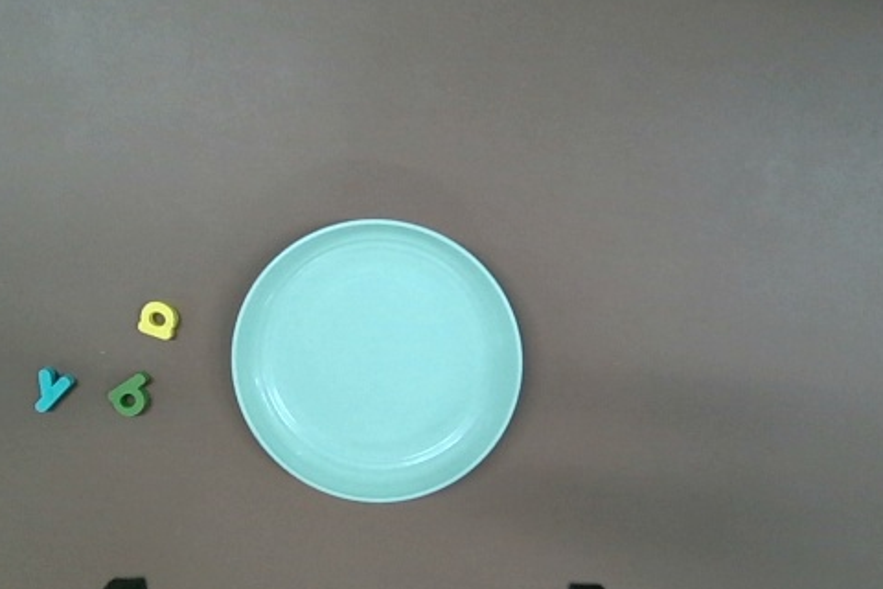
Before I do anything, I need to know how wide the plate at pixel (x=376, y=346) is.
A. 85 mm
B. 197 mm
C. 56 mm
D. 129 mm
B
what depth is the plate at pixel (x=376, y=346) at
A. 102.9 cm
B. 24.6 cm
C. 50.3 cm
C
